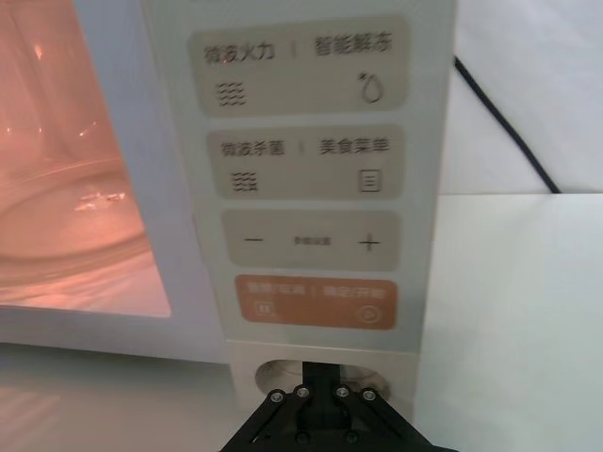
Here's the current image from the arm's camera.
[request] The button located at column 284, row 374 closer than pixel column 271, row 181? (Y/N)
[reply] N
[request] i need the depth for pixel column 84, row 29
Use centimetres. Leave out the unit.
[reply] 10.2
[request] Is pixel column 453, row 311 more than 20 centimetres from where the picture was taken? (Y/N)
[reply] Y
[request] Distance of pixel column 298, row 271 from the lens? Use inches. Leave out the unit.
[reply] 5.1
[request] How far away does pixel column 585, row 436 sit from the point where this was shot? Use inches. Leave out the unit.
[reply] 6.8
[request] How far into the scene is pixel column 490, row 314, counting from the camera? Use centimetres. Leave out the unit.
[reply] 24.4
